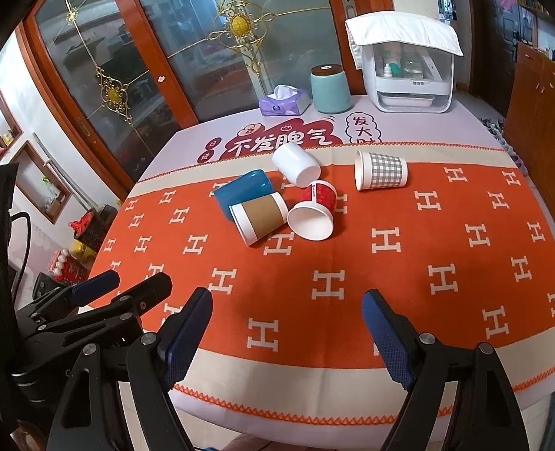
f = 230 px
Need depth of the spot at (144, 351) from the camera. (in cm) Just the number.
7
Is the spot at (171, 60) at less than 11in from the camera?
No
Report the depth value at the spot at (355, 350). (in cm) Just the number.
25
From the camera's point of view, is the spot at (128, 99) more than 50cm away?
Yes
